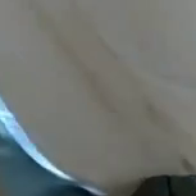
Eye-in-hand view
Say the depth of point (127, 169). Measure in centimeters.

The depth is 10.5 cm.

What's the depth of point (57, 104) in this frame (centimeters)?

I'd say 10.2 cm.

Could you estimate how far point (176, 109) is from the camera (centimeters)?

Depth: 10.2 cm.

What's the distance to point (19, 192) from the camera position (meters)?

Close to 0.107 m.

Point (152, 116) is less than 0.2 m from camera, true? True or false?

true

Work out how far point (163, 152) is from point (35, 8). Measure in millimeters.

Looks like 47 mm.

